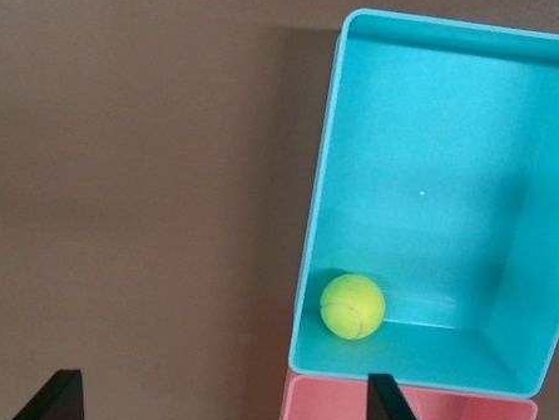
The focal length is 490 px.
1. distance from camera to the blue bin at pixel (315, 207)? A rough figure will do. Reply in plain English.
The blue bin at pixel (315, 207) is at a depth of 415 millimetres.
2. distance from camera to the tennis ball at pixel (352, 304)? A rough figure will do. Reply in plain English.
The tennis ball at pixel (352, 304) is at a depth of 481 millimetres.
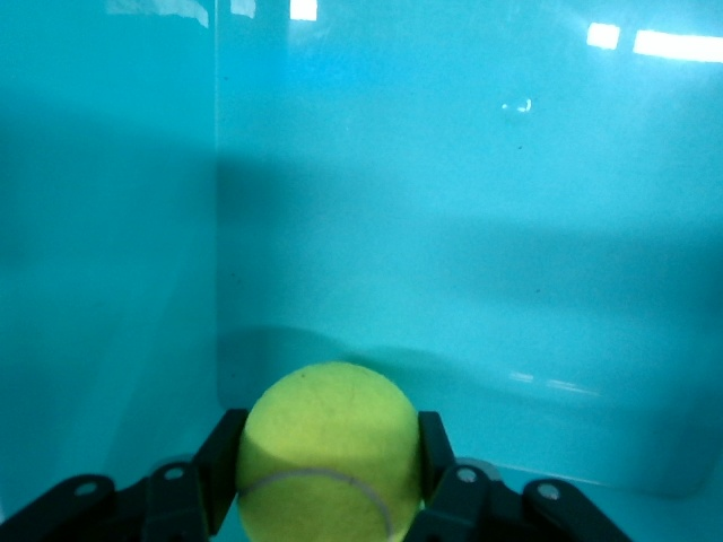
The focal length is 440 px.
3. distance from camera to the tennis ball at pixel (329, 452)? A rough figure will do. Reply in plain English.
The tennis ball at pixel (329, 452) is at a depth of 121 millimetres.
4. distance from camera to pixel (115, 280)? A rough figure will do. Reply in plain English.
Pixel (115, 280) is at a depth of 134 millimetres.
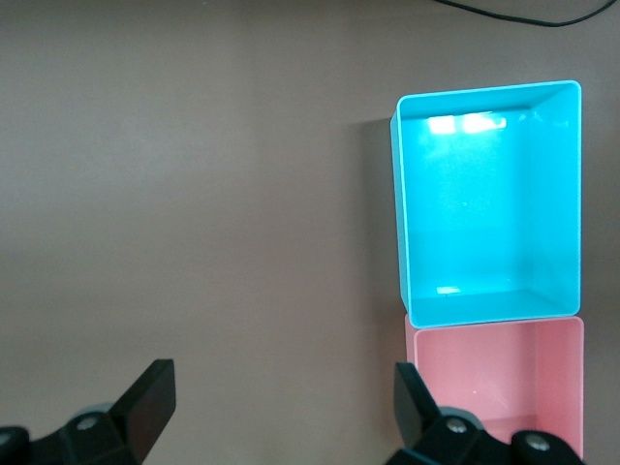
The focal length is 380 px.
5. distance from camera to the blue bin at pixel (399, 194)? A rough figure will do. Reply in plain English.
The blue bin at pixel (399, 194) is at a depth of 549 millimetres.
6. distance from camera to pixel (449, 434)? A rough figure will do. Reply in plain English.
Pixel (449, 434) is at a depth of 101 millimetres.
